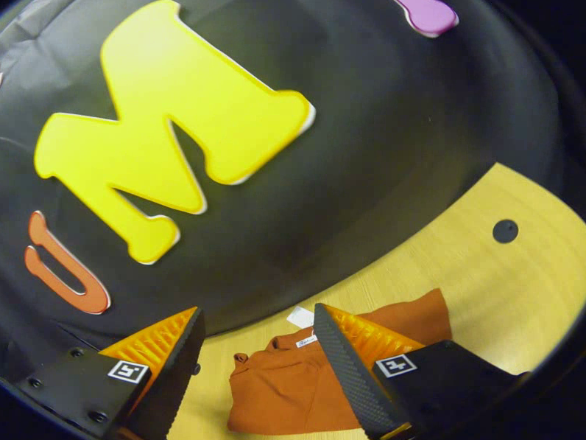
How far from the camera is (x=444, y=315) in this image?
0.318 m

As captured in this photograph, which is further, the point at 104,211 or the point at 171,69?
the point at 104,211

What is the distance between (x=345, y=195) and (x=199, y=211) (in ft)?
0.683

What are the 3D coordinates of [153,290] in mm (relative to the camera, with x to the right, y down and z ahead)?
(-265, 160, 384)

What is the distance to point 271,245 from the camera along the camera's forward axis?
363mm

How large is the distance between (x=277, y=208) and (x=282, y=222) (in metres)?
0.026

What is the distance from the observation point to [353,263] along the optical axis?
1.549 ft

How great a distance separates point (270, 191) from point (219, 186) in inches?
2.65

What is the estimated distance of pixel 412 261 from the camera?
0.453 meters

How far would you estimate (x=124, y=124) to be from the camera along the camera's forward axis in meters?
0.223

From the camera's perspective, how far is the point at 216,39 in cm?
18.9

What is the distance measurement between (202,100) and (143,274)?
34.7 cm

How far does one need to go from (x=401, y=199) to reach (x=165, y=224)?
15.03 inches

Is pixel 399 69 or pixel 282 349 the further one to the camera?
pixel 282 349

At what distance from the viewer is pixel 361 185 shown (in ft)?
1.084

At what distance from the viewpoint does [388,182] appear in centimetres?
34.0

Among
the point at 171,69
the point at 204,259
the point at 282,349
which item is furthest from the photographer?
the point at 282,349

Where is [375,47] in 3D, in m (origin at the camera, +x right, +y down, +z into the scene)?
(0.124, -0.253, 0.220)

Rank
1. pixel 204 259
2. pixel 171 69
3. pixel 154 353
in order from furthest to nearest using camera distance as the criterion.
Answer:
1. pixel 204 259
2. pixel 171 69
3. pixel 154 353

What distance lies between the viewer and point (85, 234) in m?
0.298

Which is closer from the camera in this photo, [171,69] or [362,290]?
[171,69]

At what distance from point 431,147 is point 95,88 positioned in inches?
20.11

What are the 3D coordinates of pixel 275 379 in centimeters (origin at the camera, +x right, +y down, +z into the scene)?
(-1.9, 38.5, 39.4)
